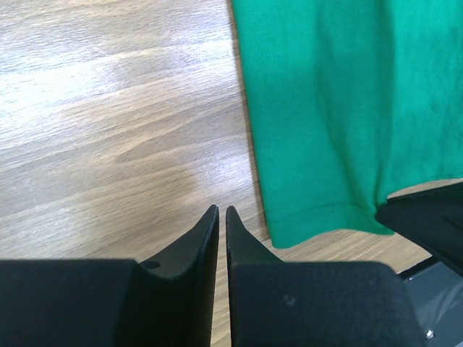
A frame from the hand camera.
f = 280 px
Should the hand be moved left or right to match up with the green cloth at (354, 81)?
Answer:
right
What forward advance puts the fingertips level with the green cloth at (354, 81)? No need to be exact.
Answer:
10 cm
